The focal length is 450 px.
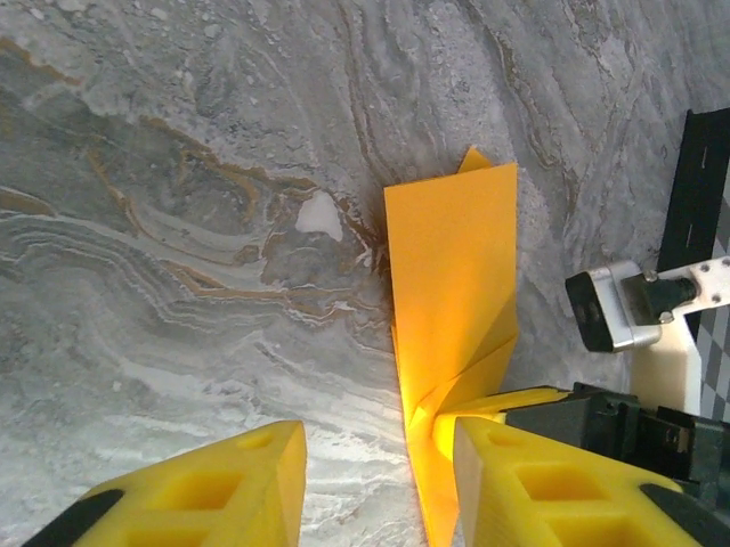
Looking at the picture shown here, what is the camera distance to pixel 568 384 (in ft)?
1.015

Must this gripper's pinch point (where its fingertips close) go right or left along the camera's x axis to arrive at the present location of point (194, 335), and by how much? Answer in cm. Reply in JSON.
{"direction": "left", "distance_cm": 5.9}

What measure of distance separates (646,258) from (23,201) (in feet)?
1.402

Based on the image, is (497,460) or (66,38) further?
(66,38)

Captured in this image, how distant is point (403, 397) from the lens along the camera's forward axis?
204mm

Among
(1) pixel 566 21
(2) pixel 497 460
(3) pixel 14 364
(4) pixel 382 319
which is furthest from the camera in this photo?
(1) pixel 566 21

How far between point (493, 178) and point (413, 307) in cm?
7.8

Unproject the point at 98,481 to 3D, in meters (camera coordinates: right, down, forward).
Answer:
(-0.080, 0.061, 0.130)

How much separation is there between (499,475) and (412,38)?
19.2 centimetres

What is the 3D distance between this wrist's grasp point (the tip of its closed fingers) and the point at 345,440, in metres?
0.102

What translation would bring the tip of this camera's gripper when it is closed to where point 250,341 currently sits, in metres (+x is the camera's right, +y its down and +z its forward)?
(-0.044, -0.011, 0.066)

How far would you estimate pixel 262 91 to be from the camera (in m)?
0.157

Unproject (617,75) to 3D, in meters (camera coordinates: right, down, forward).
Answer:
(0.187, -0.150, 0.335)

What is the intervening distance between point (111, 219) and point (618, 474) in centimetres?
13.7

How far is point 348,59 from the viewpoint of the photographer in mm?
179

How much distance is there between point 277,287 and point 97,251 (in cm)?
5.9

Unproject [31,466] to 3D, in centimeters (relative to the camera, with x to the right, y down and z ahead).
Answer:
(-9.2, 5.2, 12.0)

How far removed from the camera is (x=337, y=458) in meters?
0.185

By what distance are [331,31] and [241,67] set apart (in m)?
0.044

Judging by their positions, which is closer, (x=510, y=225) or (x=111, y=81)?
(x=111, y=81)

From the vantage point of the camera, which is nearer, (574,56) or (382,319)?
(382,319)

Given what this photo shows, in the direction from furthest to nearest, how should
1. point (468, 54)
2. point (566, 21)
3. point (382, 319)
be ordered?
point (566, 21), point (468, 54), point (382, 319)

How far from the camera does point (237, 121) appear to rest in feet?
0.497

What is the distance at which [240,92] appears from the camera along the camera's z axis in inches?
5.96

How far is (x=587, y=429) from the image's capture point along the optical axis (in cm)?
19.1

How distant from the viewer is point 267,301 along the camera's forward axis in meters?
0.162

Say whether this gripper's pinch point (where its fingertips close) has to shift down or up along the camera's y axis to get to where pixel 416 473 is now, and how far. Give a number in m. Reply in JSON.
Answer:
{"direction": "down", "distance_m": 0.061}
